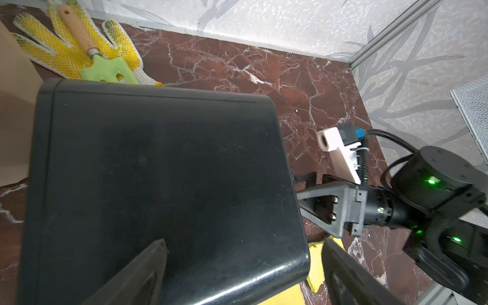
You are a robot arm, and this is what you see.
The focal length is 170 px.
Q: The dotted yellow glove near column 56, row 52: nearer than 90 cm to the end effector's fingertips? Reply YES or NO.
A: YES.
